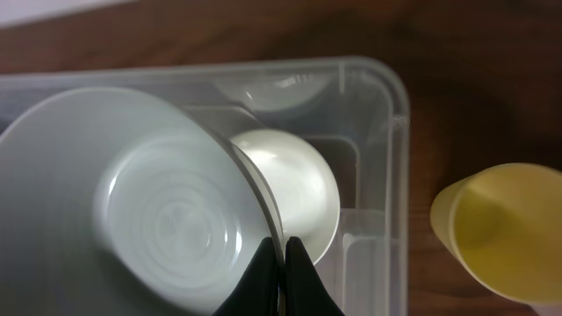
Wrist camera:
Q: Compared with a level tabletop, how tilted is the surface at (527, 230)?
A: ~89 degrees
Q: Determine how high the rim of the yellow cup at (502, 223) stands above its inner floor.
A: ~7.3 cm
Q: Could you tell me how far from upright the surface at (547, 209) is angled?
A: ~17 degrees
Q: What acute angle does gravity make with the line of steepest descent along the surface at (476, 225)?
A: ~77 degrees
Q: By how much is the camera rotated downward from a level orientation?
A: ~76 degrees
